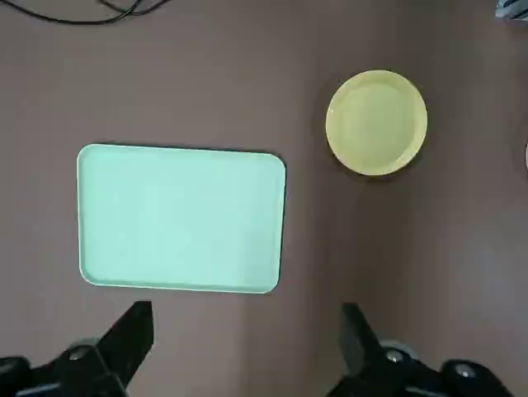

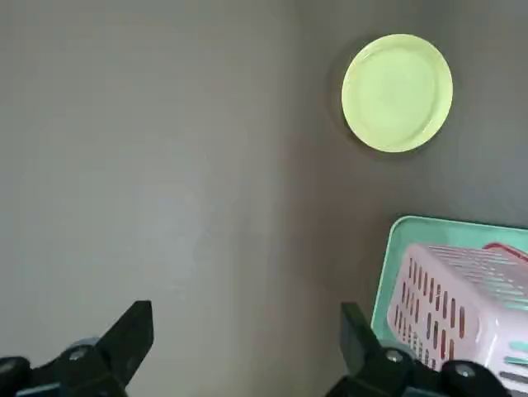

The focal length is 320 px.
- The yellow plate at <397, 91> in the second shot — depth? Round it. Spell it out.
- Twenty-one inches
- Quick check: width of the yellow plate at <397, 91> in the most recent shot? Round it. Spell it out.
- Seven inches
